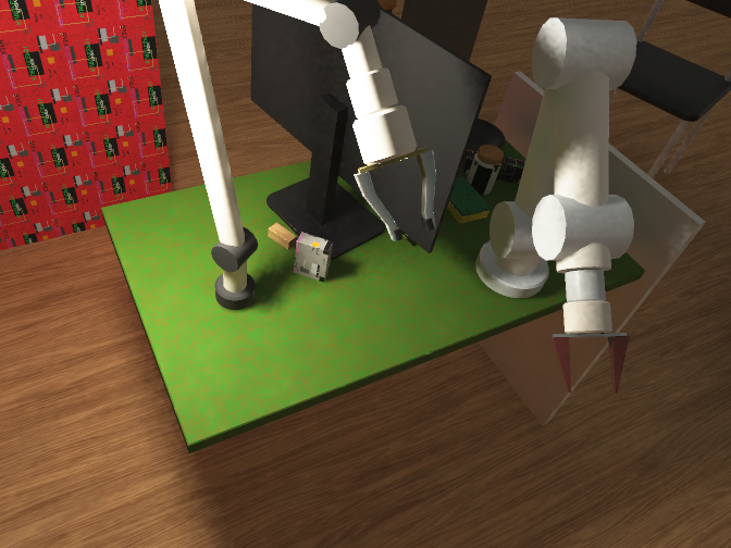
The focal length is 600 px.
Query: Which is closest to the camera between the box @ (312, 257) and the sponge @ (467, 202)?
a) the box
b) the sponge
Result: a
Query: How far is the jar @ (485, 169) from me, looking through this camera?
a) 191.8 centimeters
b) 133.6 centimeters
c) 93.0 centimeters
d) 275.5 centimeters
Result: b
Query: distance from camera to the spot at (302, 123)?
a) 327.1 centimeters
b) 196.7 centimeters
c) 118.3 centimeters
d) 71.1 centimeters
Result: c
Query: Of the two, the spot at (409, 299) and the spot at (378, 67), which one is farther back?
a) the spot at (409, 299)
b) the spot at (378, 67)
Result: a
